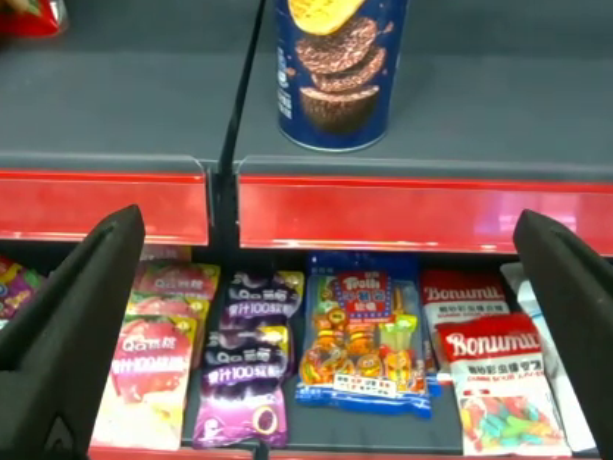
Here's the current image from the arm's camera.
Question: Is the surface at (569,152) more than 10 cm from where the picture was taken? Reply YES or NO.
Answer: YES

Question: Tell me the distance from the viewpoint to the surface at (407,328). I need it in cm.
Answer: 63.6

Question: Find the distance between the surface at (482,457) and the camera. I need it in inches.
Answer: 22.1

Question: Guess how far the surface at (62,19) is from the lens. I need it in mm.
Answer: 388

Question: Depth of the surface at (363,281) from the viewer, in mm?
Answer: 677

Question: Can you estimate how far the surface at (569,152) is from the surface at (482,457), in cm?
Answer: 42.7

